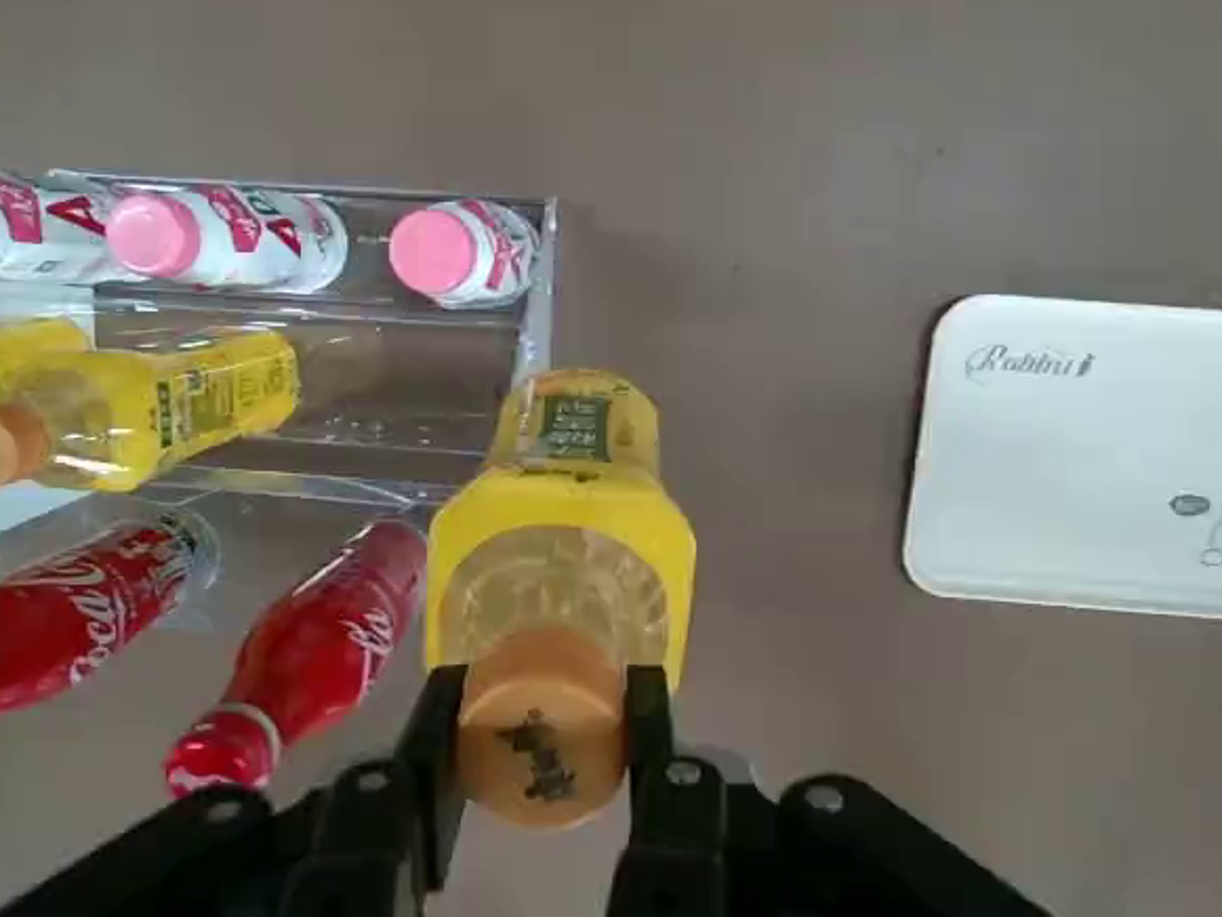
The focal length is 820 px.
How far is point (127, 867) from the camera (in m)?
0.09
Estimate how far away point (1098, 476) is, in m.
0.58
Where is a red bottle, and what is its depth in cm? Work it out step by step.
Pixel: (312, 655)
Opposite edges: (254, 627), (351, 708)
Size in the image = √((351 - 254)² + (708 - 627)²) = 126 px
Actual size ≈ 4.8 cm
Depth = focal length × actual size / size in the image = 820 × 4.8 / 126 = 31.2 cm
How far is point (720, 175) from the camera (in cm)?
56.1
